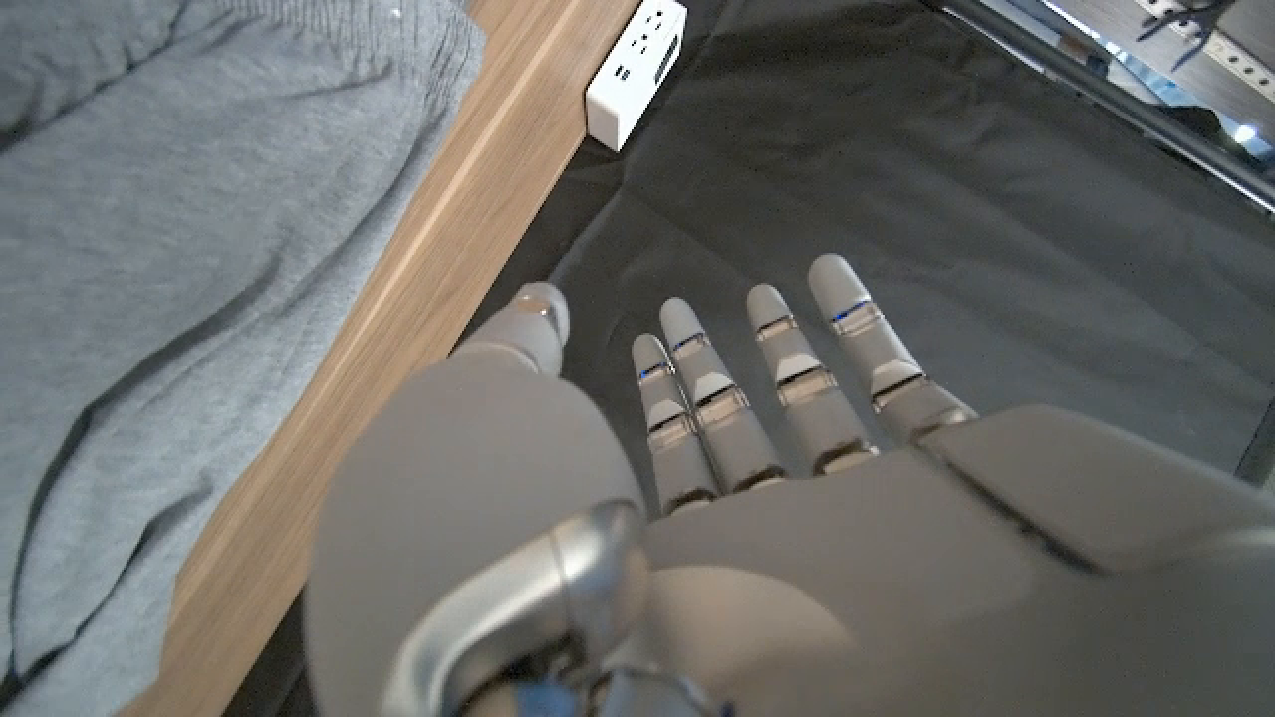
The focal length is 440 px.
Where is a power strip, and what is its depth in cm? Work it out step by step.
Pixel: (644, 52)
Edges: (608, 53), (659, 85)
Size in pixels = sqrt((659 - 608)^2 + (85 - 53)^2) = 60 px
Physical size ≈ 6.6 cm
Depth = focal length * physical size / size in pixels = 440 * 6.6 / 60 = 48.4 cm
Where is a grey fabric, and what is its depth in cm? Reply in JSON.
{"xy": [228, 126], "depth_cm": 14.7}
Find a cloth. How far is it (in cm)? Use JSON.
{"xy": [851, 132], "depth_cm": 54.3}
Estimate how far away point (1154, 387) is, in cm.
51.1
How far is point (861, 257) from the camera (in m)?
0.523
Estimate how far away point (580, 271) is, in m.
0.521
